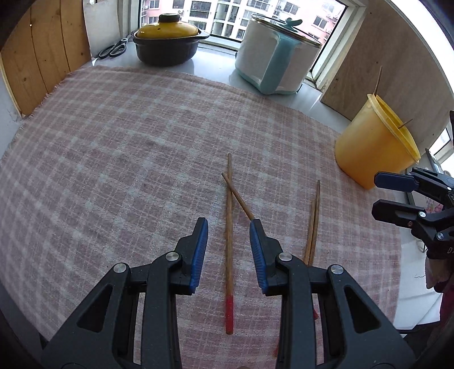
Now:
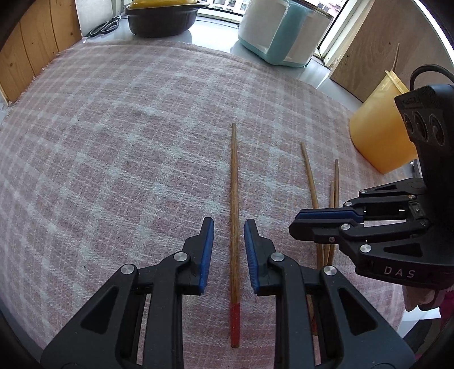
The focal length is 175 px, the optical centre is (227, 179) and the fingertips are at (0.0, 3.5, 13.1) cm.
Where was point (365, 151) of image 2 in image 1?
[349, 169]
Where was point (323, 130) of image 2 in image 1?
[308, 154]
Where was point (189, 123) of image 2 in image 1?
[194, 153]
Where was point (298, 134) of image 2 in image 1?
[285, 160]
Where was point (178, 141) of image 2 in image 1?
[184, 169]
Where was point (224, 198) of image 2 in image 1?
[221, 214]
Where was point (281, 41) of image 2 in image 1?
[273, 72]
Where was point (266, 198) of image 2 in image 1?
[254, 214]
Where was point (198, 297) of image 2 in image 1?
[199, 291]
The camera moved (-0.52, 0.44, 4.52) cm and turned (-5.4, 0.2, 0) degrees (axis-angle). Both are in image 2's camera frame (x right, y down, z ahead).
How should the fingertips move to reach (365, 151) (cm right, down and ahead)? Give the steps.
Match in image 1: (349, 169)
Lens distortion: too large to triangulate
Depth by eye ≈ 22.3 cm
Right of the camera ≈ 22.9 cm
Down from the camera ≈ -4.7 cm
Offset = (right, down, depth) - fingertips = (22.9, -4.7, 22.3) - (0.0, 3.5, 13.1) = (22.9, -8.2, 9.2) cm
If I closed now, would that point be between the fingertips? no
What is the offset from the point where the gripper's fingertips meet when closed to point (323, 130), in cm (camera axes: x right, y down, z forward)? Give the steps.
Match in image 1: (308, 154)
Lens distortion: too large to triangulate
Depth by eye ≈ 22.4 cm
Right of the camera ≈ 14.0 cm
Down from the camera ≈ -7.2 cm
Offset = (right, down, depth) - fingertips = (14.0, -7.2, 22.4) - (0.0, 3.5, 13.1) = (14.0, -10.7, 9.3) cm
If I closed now, would that point be between the fingertips? no
